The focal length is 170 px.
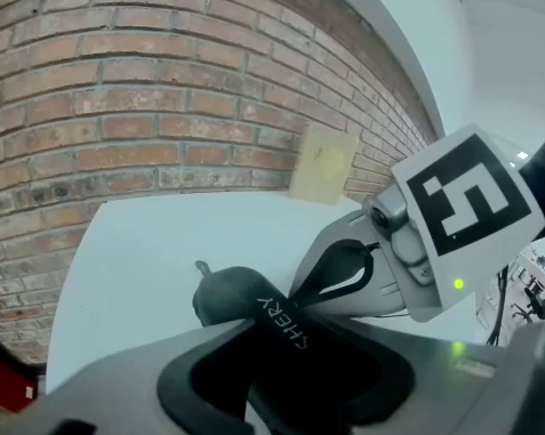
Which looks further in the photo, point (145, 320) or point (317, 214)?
point (317, 214)

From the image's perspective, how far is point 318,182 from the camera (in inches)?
20.08

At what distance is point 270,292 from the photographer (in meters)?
0.115

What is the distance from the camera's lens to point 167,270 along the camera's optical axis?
0.192 m

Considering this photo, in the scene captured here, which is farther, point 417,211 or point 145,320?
point 145,320

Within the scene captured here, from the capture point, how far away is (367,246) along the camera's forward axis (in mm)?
128

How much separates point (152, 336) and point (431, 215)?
0.749 feet

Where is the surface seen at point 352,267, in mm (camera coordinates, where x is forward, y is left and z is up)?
(172, -87, -54)

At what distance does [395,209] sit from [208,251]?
234 mm

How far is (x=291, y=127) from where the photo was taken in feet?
1.626

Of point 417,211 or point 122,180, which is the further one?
point 122,180

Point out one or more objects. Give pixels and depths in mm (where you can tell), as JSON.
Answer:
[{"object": "case", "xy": [231, 296], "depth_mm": 111}, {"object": "brick wall", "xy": [113, 95]}]

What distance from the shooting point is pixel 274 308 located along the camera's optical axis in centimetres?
10.7

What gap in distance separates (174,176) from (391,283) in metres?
0.451

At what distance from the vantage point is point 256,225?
0.343 meters

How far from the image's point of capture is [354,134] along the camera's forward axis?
65.2 cm

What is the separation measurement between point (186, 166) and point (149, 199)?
11.8 cm

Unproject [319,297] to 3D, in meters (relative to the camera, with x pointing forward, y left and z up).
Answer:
(0.140, -0.042, -0.071)
